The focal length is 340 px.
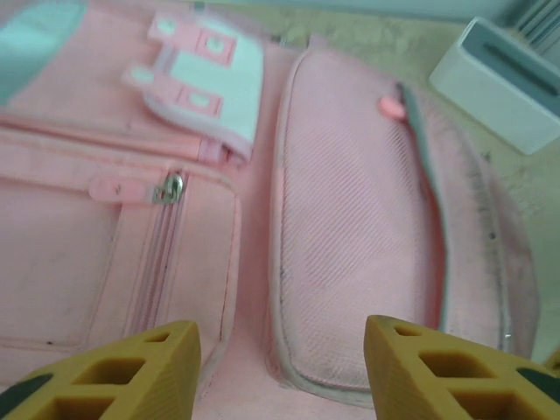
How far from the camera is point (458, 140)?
25.5 cm

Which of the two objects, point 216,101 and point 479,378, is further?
point 216,101

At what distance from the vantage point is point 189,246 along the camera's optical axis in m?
0.161

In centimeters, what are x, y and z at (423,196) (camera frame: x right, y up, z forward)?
(9.4, 0.7, 21.7)

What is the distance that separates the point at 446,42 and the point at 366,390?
580 mm

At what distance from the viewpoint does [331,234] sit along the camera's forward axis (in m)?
0.182

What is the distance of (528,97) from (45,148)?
0.505 metres

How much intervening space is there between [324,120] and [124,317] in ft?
0.515

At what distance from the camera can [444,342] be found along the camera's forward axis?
0.074 m

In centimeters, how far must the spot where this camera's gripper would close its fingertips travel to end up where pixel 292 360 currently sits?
6.3

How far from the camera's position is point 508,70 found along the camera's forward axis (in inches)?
17.28

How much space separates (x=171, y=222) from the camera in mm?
163

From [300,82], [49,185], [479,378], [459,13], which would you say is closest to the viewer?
[479,378]

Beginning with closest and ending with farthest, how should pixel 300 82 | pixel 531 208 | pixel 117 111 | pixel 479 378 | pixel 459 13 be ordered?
1. pixel 479 378
2. pixel 117 111
3. pixel 300 82
4. pixel 531 208
5. pixel 459 13

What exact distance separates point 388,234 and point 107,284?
0.484 feet

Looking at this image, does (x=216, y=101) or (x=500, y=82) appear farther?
(x=500, y=82)

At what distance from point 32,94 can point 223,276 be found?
138 mm

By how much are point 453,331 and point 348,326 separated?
57 millimetres

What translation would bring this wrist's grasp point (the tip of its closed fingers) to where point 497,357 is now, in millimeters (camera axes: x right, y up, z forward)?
(43, 4, -26)

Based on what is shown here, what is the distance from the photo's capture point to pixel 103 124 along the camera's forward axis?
0.179 metres

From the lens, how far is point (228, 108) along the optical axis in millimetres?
210

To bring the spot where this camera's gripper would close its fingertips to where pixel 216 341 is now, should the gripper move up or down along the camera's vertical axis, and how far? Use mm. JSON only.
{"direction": "down", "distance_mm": 24}

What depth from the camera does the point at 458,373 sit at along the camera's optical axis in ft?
0.239

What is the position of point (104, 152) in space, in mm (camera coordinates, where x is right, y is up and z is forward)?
(-87, 28, 171)

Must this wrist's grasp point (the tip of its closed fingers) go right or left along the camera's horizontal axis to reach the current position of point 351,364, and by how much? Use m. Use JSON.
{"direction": "right", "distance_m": 0.034}

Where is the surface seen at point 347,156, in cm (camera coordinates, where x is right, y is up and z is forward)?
(4.4, 3.2, 20.9)

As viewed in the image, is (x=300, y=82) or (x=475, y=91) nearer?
(x=300, y=82)
